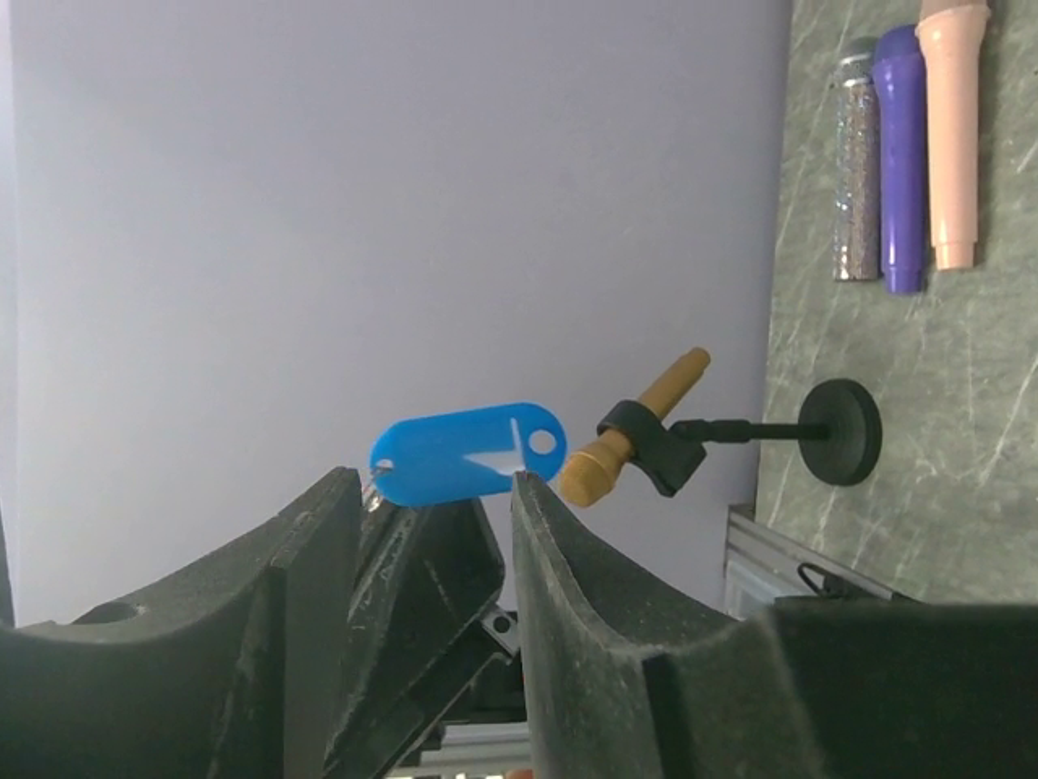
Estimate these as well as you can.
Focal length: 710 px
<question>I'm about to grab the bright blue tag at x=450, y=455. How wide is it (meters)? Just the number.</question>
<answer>0.020</answer>
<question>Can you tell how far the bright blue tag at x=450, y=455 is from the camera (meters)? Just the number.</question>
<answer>0.168</answer>
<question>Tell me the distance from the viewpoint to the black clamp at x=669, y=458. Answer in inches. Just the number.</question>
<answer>26.0</answer>
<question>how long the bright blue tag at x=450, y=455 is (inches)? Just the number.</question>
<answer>1.8</answer>
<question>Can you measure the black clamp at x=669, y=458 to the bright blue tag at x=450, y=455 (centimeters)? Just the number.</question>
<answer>53.4</answer>
